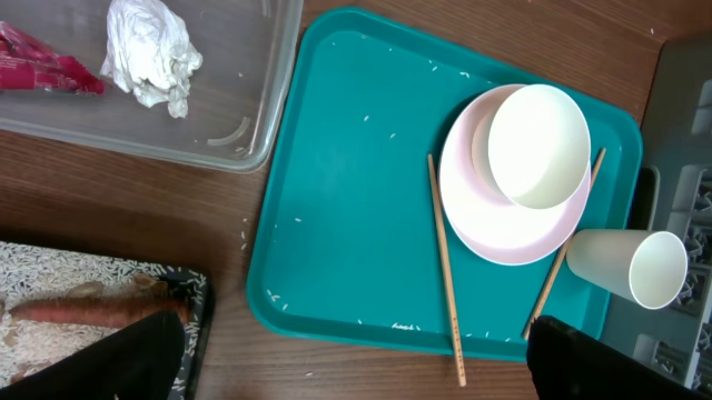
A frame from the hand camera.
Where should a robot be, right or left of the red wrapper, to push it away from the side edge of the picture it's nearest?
Left
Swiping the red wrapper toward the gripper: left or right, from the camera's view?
Right
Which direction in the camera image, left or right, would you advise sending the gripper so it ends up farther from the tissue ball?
Right
